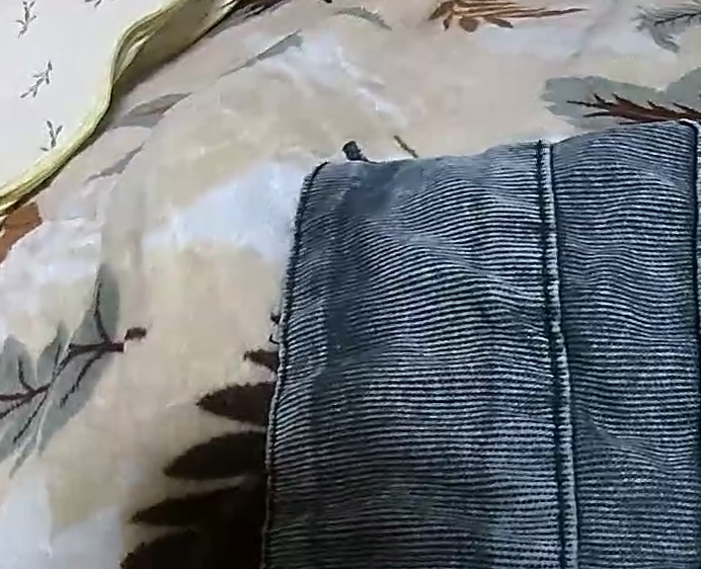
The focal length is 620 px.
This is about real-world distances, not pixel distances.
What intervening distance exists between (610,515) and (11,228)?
286 mm

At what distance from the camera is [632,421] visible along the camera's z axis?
10.3cm

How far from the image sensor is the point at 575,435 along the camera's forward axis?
10.4 cm

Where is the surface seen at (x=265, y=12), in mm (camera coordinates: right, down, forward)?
(-69, -192, 410)

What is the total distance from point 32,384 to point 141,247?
0.221ft

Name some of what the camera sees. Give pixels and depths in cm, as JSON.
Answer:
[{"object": "blue-grey denim pants", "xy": [676, 435], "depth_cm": 9.9}, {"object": "leaf-patterned blanket", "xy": [138, 355], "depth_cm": 14.5}]

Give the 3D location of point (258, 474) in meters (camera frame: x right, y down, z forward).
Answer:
(-0.021, 0.040, 0.131)

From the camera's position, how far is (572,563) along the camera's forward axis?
0.297 ft

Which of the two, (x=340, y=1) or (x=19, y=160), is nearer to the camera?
(x=19, y=160)

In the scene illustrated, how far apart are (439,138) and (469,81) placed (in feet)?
0.191

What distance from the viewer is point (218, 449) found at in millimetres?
132

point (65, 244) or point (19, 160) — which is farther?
point (19, 160)

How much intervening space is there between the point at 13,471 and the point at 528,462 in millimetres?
148

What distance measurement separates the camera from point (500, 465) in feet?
0.341

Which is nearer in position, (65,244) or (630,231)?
(630,231)

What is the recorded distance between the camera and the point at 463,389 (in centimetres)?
11.5

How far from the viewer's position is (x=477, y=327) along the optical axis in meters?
0.122

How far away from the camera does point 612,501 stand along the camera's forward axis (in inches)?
3.75
